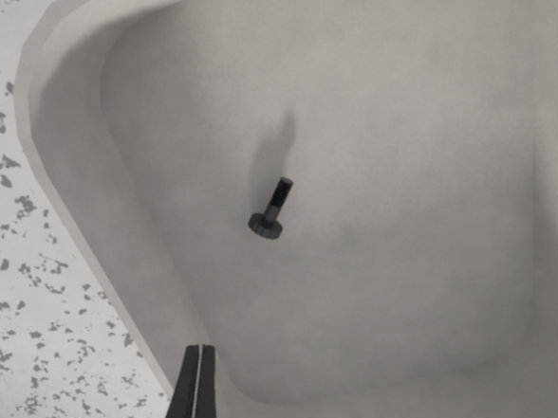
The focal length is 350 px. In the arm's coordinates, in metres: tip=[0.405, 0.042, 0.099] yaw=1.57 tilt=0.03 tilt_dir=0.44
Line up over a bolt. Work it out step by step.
Bolt: at (268, 220)
Where the gripper would land: (216, 195)
Error right in the image ≈ 0.029 m
Error up in the image ≈ -0.010 m
Image right, in the arm's axes = (cos(yaw), sin(yaw)) = (cos(1.57), sin(1.57)) = (0.001, 1.000)
Image up, in the arm's axes = (-sin(yaw), cos(yaw)) = (-1.000, 0.001)
Move = error right · image right + error up · image up = 0.029 · (0.001, 1.000) + (-0.010) · (-1.000, 0.001) = (0.010, 0.029) m
Target = tip + move = (0.405, 0.042) + (0.010, 0.029) = (0.415, 0.071) m
Length of the move = √(0.010² + 0.029²) = 0.031 m
Already lined up (within 0.02 m)? 0.031 ≥ 0.02, so no
